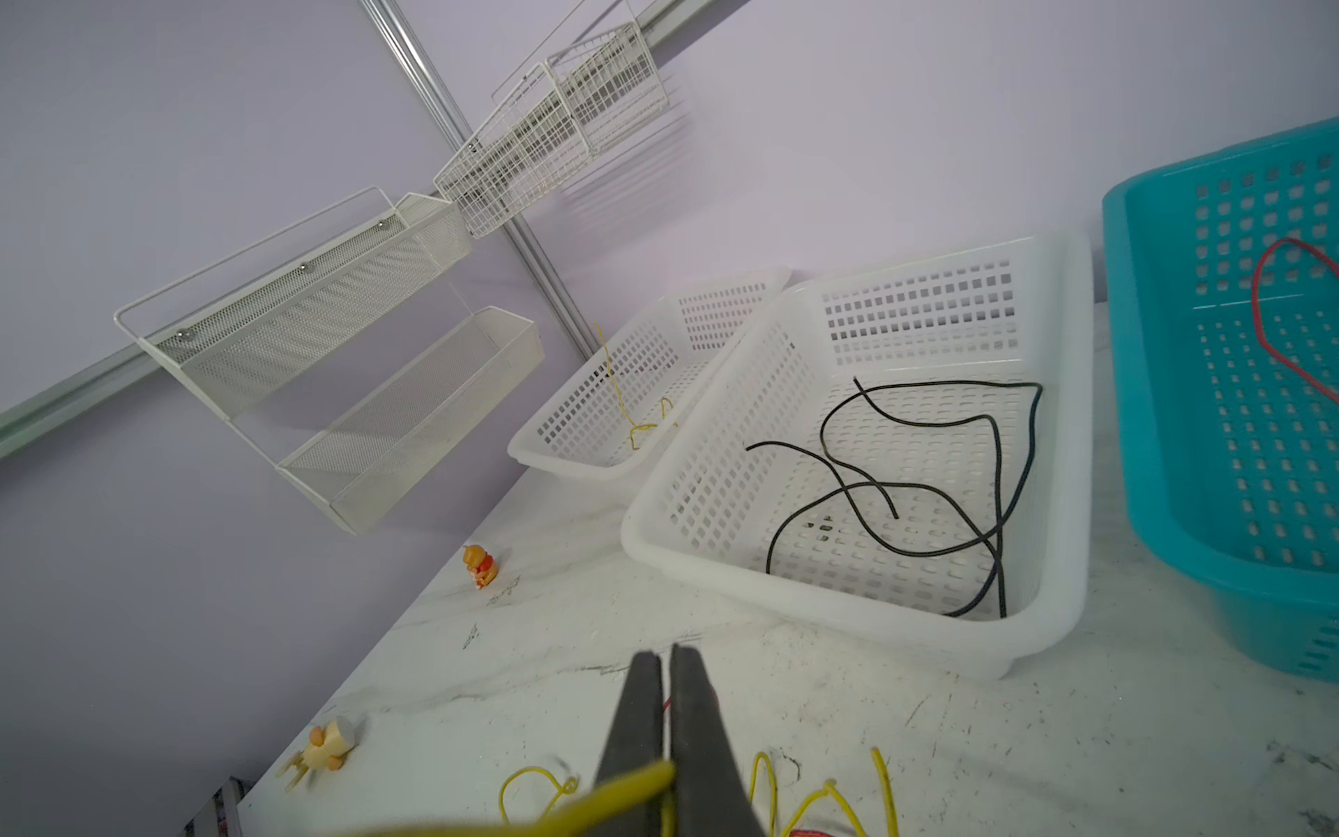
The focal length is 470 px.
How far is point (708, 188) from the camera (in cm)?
59.6
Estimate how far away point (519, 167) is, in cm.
69.1
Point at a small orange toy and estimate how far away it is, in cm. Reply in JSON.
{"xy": [481, 562], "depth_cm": 57.2}
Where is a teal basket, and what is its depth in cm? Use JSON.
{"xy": [1206, 207], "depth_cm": 34.2}
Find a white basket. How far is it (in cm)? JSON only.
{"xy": [978, 315], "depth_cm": 42.1}
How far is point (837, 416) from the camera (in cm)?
47.4
